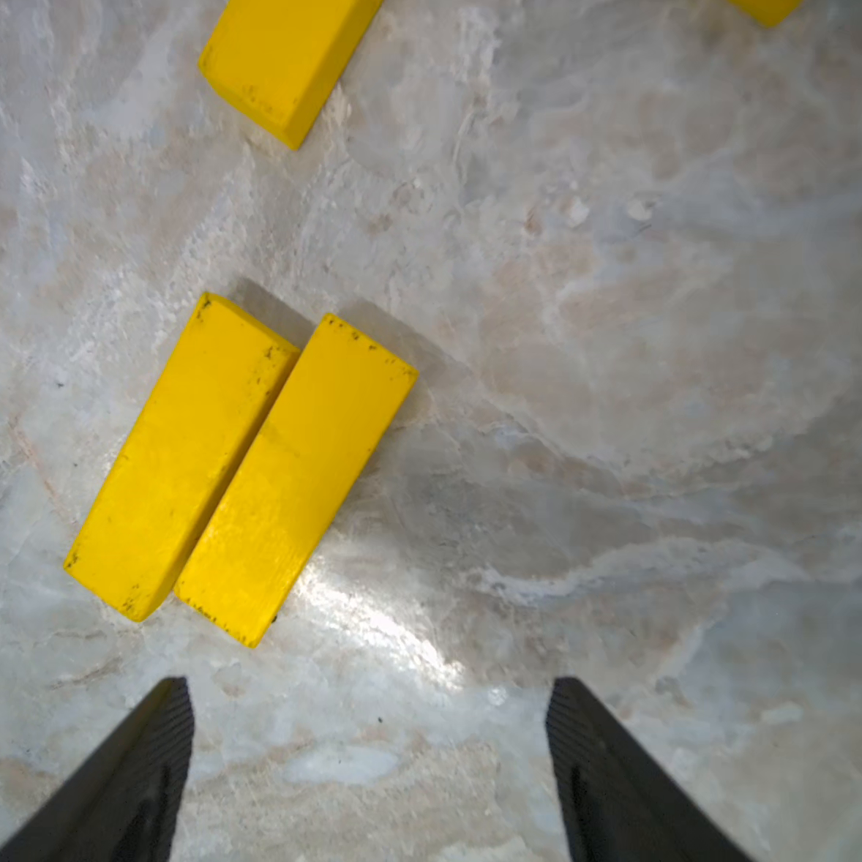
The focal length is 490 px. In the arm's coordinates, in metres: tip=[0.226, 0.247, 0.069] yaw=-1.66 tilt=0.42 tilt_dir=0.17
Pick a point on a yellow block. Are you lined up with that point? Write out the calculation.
Yellow block: at (227, 366)
Where the gripper would land: (400, 590)
Error right in the image ≈ -0.048 m
Error up in the image ≈ 0.063 m
Image right, in the arm's axes = (cos(yaw), sin(yaw)) = (cos(-1.66), sin(-1.66)) = (-0.089, -0.996)
Image up, in the arm's axes = (-sin(yaw), cos(yaw)) = (0.996, -0.089)
Move = error right × image right + error up × image up = -0.048 × (-0.089, -0.996) + 0.063 × (0.996, -0.089) = (0.067, 0.042) m
New position = tip + move = (0.226, 0.247) + (0.067, 0.042) = (0.293, 0.289) m
Distance to move = √(0.067² + 0.042²) = 0.079 m
Lined up (within 0.02 m)? 0.079 ≥ 0.02, so no
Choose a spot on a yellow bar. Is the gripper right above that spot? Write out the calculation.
Yellow bar: at (285, 36)
Where the gripper would land: (400, 590)
Error right in the image ≈ -0.030 m
Error up in the image ≈ 0.143 m
Image right, in the arm's axes = (cos(yaw), sin(yaw)) = (cos(-1.66), sin(-1.66)) = (-0.089, -0.996)
Image up, in the arm's axes = (-sin(yaw), cos(yaw)) = (0.996, -0.089)
Move = error right × image right + error up × image up = -0.030 × (-0.089, -0.996) + 0.143 × (0.996, -0.089) = (0.145, 0.017) m
New position = tip + move = (0.226, 0.247) + (0.145, 0.017) = (0.371, 0.264) m
Distance to move = √(0.145² + 0.017²) = 0.146 m
Lined up (within 0.02 m)? 0.146 ≥ 0.02, so no
